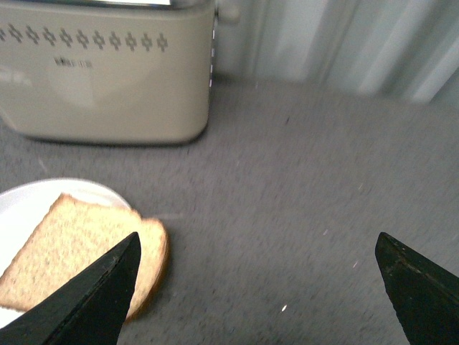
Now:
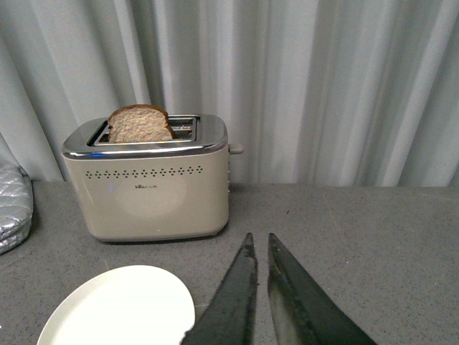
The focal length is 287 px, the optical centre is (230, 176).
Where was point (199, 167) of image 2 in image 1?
[161, 40]
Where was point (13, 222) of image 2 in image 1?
out of view
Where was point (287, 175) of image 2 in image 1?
[294, 69]
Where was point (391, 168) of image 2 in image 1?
[432, 77]
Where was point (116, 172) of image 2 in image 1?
[16, 30]
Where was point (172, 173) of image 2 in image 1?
[117, 44]
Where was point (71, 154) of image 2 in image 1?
out of view
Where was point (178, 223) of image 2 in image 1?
[133, 123]
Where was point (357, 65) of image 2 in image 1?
out of view
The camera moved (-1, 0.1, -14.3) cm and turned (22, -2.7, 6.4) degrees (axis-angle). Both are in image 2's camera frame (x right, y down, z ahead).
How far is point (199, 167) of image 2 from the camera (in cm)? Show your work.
Match in image 1: (161, 40)
Lens distortion: small
Corrected for the turn = (161, 40) rotated by (-22, 2.7, -6.4) degrees = (173, 166)
Disparity in x = 173 - 199 = -26 px
Pixels from centre = 173 - 230 = -57 px
Depth = (focal length × move right - pixels from centre × move ahead) / disparity = (287 × (-1) - (-57) × (-14.3)) / (-26) = (-287 - 815.1) / (-26) = -1102.1 / (-26) = 42.4 cm
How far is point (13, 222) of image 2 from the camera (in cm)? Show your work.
Match in image 1: out of view, so can't triangulate
Depth ≈ 48.2 cm
